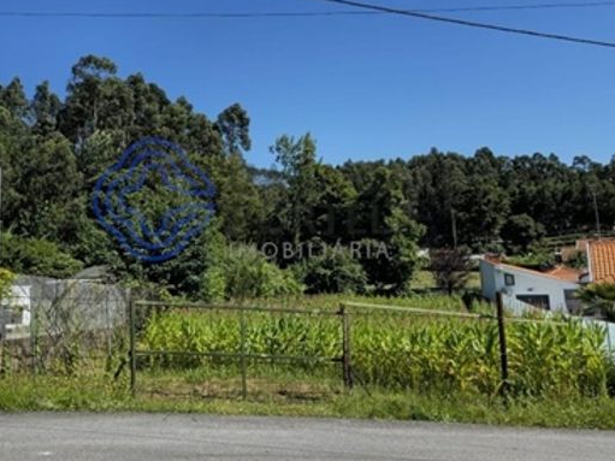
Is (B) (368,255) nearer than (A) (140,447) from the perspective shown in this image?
No

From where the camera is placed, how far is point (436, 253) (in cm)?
4175

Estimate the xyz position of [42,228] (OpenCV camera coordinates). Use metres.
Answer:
(-15.66, -0.12, 33.44)

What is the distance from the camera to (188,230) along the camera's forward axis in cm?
2199

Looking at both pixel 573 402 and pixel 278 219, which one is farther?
pixel 278 219

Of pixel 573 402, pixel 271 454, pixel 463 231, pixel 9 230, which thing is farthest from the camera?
pixel 463 231

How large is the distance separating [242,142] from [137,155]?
22641mm

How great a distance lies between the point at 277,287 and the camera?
28081mm

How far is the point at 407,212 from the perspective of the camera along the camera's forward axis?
4505 centimetres

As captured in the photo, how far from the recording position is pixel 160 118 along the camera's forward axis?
48117 millimetres

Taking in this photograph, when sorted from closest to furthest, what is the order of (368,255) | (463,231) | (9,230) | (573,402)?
(573,402), (9,230), (368,255), (463,231)

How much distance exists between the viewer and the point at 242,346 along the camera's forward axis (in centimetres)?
854

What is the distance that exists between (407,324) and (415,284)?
3061cm

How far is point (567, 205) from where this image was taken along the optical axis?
264 feet

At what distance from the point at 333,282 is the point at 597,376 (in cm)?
2660

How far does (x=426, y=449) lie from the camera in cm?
622

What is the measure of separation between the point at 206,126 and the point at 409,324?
43504mm

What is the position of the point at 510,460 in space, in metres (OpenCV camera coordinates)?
(1.93, 2.19, 5.91)

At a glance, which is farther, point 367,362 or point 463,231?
point 463,231

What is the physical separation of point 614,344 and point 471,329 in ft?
7.74

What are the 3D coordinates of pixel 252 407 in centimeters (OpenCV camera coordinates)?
(-74, 232, 779)

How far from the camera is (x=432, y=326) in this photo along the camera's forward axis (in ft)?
31.9

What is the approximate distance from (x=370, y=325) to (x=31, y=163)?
32.4 metres
